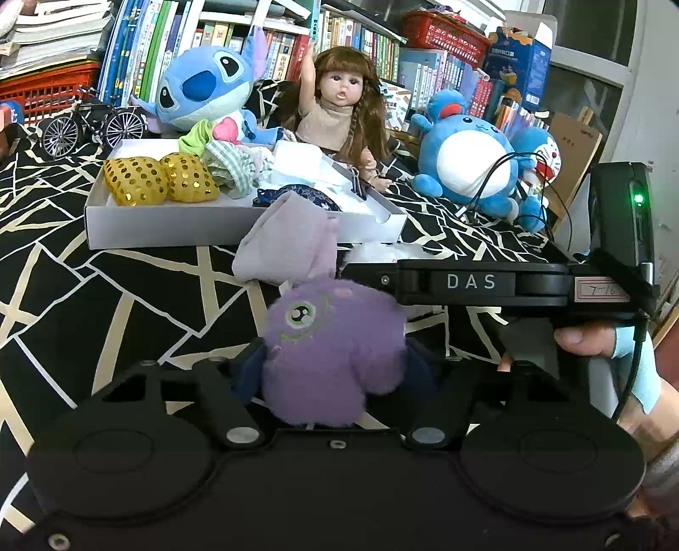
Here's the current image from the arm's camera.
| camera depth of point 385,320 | 13.6 cm |
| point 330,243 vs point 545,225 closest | point 330,243 |
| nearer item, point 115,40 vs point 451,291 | point 451,291 |
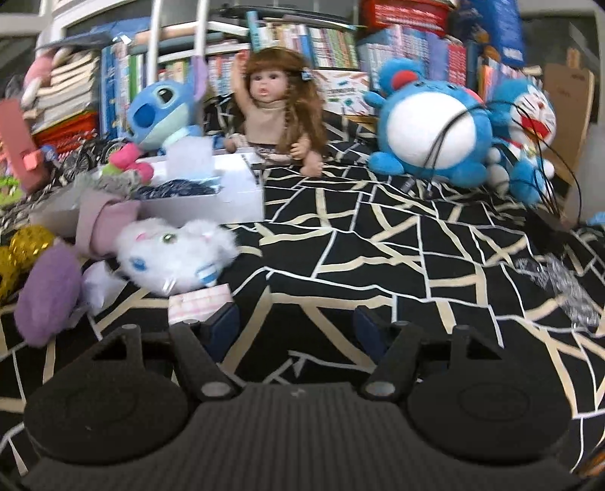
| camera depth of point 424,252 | 24.4 cm |
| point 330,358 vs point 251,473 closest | point 251,473 |
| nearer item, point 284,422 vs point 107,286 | point 284,422 |
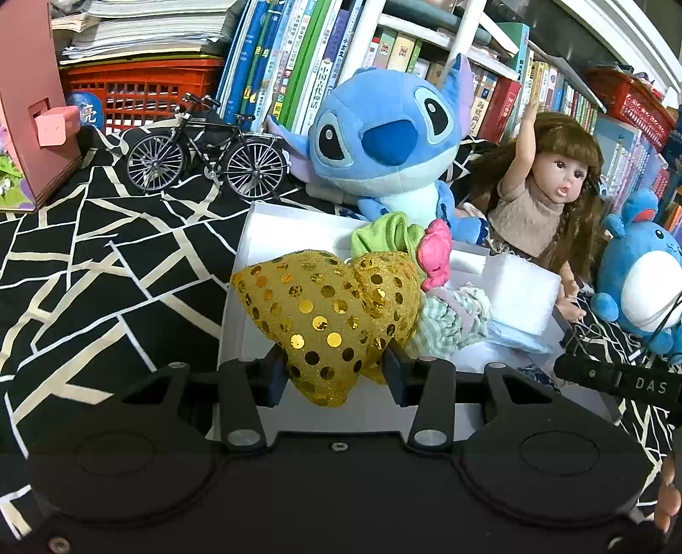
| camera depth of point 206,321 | 19.0 cm |
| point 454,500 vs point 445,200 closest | point 454,500 |
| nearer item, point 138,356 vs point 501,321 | point 138,356 |
